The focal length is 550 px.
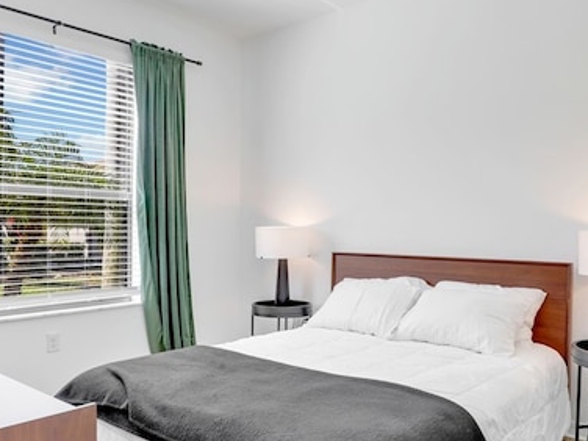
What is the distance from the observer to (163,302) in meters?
3.93

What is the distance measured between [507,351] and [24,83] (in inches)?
123

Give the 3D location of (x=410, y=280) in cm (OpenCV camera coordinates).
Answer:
(73, 38, 347)

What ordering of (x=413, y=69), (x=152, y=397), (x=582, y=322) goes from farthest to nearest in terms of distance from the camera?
(x=413, y=69) > (x=582, y=322) > (x=152, y=397)

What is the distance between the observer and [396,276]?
3.67 metres

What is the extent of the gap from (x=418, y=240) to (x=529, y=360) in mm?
1173

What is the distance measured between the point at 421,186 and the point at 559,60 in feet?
3.60

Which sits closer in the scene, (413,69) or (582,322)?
(582,322)

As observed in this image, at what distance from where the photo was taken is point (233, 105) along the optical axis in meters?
4.65

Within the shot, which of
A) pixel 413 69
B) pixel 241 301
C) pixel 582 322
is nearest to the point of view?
pixel 582 322

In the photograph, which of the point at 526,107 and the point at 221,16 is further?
the point at 221,16

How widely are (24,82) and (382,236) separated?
2.47 meters

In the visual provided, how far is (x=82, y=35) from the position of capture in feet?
11.8

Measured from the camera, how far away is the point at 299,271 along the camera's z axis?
433 cm

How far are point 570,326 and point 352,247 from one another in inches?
59.8

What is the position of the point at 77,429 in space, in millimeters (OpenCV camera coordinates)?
(-416, 402, 1082)

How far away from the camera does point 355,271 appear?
3.90m

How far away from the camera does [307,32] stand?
4.28 metres

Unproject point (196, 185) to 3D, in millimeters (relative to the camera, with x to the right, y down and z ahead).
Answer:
(-758, -275, 4333)

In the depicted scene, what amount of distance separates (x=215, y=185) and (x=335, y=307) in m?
1.59

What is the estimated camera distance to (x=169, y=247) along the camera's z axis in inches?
155

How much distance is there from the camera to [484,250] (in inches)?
133

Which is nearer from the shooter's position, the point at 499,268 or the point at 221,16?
the point at 499,268
